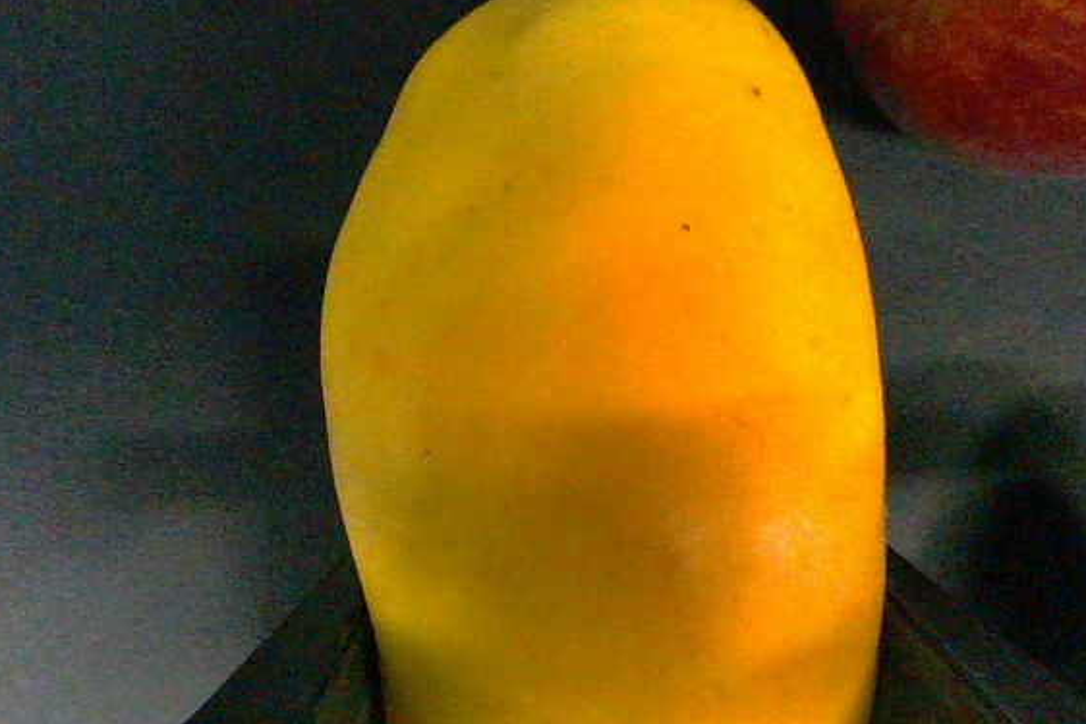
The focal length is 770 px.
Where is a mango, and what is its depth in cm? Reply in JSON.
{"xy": [613, 394], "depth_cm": 6.7}
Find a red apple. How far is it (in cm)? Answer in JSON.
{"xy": [990, 18], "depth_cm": 8.3}
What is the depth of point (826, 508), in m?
0.07
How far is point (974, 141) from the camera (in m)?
0.10
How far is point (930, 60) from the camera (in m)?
0.09
